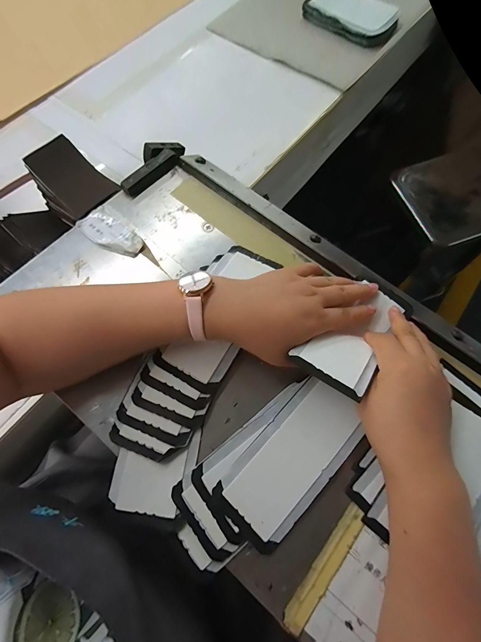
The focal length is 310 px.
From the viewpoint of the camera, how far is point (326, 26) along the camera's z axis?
690mm

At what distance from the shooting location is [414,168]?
938 mm

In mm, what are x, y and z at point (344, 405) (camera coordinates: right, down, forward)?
(99, 81, 297)

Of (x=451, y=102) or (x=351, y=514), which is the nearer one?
(x=351, y=514)

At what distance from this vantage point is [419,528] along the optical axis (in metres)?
0.219

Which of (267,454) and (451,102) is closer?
(267,454)

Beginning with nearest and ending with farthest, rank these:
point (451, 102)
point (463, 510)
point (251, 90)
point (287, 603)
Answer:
point (463, 510)
point (287, 603)
point (251, 90)
point (451, 102)

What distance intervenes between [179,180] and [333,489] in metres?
0.386

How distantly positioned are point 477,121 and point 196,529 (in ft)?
4.556

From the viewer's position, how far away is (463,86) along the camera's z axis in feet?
3.226

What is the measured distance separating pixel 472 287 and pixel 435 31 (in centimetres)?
96.2

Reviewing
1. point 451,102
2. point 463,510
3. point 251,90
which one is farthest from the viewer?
point 451,102

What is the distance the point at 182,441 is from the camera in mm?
283

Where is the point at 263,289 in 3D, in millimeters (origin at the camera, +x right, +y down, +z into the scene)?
(20, -28, 276)

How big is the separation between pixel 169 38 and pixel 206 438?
0.827 m

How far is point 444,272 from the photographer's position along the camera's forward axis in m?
1.187

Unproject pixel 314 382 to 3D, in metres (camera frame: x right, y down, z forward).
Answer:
(0.073, 0.060, 0.304)

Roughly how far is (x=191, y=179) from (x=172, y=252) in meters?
0.109

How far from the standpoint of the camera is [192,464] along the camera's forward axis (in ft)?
0.916

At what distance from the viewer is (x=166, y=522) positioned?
0.262 m

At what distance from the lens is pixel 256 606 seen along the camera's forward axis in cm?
34.1

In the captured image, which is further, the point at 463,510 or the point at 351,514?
the point at 351,514

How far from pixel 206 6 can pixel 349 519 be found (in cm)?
100.0
